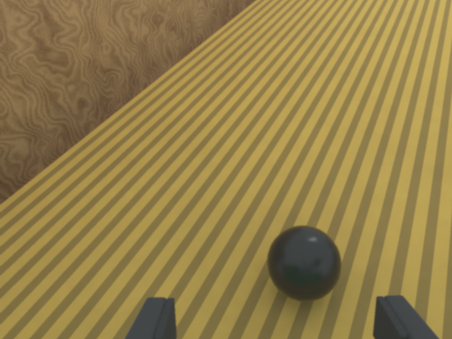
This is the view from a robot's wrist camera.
Operator: How far to the left or right of where the gripper is pointing is the ball (centimeters)? A rough figure will do.
Robot: 2 cm right
Operator: What do the fingertips have to move, sideways, up/down and forward/back, to reach point <8, 139> (centimeters)? A rough figure will do.
Robot: 24 cm left, then 2 cm up, then 24 cm forward
Operator: Please estimate how far the ball lies ahead of the gripper tips along its pointing axis. In centimeters, please. A rough figure will do.
Robot: 7 cm
